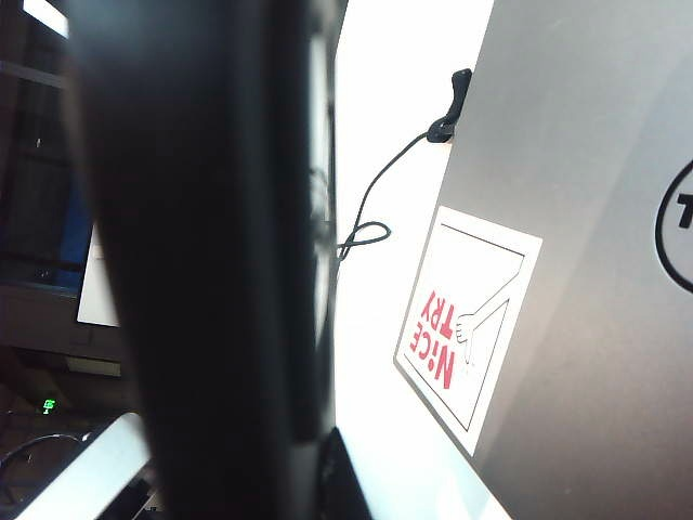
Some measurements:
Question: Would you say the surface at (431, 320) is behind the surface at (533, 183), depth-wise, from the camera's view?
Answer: Yes

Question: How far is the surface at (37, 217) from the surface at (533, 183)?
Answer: Around 444.0 cm

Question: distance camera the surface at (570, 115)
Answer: Around 18.3 cm

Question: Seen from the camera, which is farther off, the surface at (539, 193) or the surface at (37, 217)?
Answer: The surface at (37, 217)

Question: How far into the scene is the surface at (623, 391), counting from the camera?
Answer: Around 13.9 cm

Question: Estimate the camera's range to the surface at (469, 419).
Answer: Around 20.5 cm

